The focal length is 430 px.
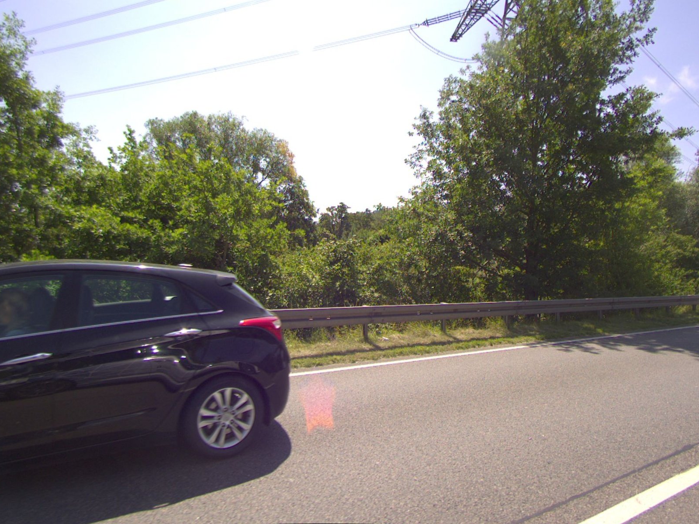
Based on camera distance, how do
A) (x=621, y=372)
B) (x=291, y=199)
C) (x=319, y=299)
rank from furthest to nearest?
(x=291, y=199), (x=621, y=372), (x=319, y=299)

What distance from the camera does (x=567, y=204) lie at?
50.4 ft

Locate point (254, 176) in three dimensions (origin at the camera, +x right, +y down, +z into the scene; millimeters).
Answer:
(-2266, -1940, 10085)

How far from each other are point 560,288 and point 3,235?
16.4 metres

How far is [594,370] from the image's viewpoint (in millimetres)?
6357

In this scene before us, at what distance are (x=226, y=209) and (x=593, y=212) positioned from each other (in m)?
12.1

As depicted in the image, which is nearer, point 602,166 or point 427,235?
point 427,235

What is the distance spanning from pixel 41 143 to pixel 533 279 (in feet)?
48.7

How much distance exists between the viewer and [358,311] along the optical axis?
4.09m

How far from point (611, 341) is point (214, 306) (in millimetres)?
8522

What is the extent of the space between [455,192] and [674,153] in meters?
40.5

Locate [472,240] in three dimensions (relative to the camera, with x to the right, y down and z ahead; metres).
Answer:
(3.49, -0.58, 12.50)

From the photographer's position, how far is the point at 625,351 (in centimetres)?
786

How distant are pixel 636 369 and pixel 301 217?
27852 mm

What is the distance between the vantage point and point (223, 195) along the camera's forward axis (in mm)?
11119

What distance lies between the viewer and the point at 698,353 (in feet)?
26.1

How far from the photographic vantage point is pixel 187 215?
1119 cm

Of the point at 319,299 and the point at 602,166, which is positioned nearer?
the point at 319,299

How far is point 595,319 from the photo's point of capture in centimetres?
1174

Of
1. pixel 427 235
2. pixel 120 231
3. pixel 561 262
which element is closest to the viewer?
pixel 120 231

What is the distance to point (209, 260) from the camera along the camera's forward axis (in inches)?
441

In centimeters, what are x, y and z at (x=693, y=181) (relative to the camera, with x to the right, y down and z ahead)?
(2923, -656, 3830)

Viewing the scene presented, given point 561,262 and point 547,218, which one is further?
point 561,262
